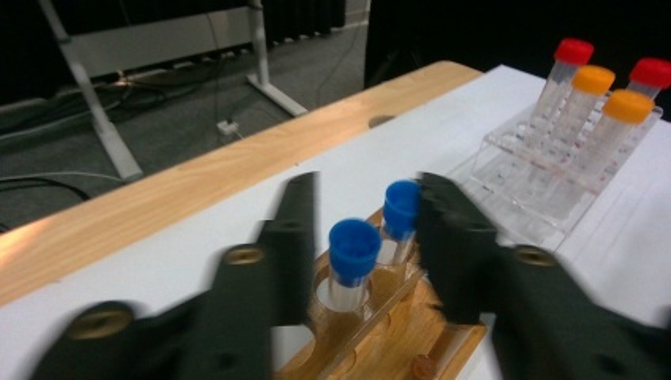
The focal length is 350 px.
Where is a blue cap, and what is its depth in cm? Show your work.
Pixel: (355, 241)
Endpoints: (355, 219), (355, 284)
Apparent size = 284 - 219 = 65 px
True size ≈ 1.8 cm
Depth = focal length · true size / apparent size = 350 · 1.8 / 65 = 9.7 cm
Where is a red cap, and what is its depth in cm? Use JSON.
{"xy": [573, 51], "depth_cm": 23.3}
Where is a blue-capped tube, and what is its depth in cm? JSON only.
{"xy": [401, 193], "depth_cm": 10.7}
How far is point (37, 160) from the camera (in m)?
1.303
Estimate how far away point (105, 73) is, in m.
1.331
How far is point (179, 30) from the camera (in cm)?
141.0
